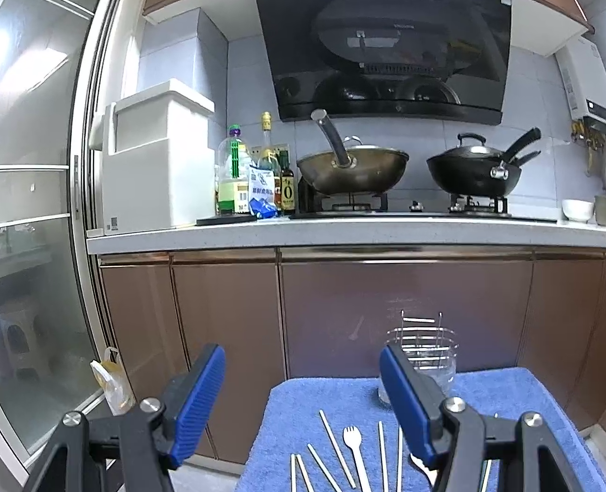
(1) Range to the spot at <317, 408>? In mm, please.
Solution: 481 mm
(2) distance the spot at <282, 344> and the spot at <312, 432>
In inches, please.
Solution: 8.5 in
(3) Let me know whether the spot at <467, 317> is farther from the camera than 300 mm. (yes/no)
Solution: yes
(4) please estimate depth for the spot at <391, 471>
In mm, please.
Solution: 309 mm
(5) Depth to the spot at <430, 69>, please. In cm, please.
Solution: 72.8 cm
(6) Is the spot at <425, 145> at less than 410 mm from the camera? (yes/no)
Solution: no
